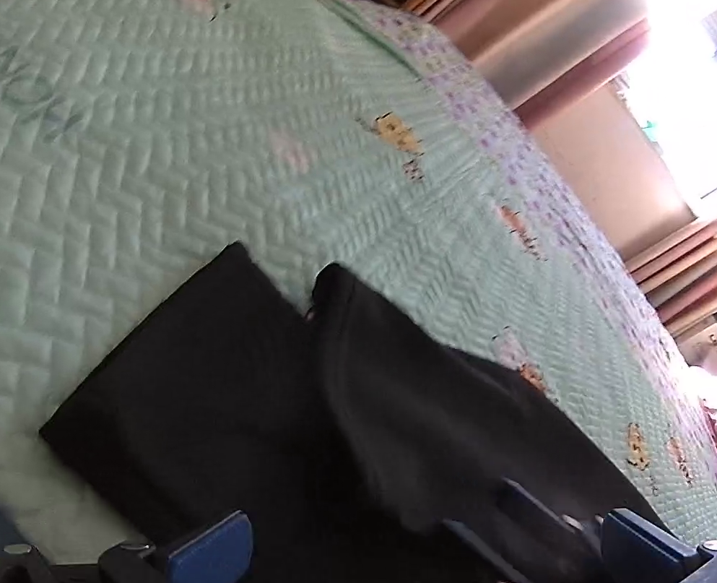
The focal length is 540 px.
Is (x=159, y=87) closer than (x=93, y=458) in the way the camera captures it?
No

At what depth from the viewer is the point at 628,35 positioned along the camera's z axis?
2.00 m

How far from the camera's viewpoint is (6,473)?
15.5 cm

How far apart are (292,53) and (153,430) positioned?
1.532 feet

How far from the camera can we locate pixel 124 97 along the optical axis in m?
0.31

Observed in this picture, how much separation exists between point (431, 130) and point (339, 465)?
0.63m

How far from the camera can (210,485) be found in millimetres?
201

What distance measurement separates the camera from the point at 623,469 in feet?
1.98

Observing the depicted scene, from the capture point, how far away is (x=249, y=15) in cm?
51.9

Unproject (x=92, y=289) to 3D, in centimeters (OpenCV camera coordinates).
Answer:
(-12.2, -0.5, 22.6)

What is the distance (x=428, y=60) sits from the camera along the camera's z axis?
1113mm

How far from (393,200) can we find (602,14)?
2101 mm

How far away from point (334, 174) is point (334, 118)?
0.10m

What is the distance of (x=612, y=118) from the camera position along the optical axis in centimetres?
229.3

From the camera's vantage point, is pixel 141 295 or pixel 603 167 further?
pixel 603 167

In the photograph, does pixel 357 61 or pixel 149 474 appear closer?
pixel 149 474

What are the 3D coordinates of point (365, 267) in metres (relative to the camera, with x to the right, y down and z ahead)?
(0.005, -0.018, 0.410)

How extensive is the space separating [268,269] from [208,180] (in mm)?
70

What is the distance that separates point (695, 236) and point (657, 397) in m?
1.71

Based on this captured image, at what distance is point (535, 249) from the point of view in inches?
32.62

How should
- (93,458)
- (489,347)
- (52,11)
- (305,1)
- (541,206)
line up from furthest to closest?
(541,206)
(305,1)
(489,347)
(52,11)
(93,458)

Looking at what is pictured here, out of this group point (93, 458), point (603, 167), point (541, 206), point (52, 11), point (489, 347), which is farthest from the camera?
point (603, 167)

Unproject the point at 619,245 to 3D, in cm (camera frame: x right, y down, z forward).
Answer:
(130.3, -26.7, 249.4)
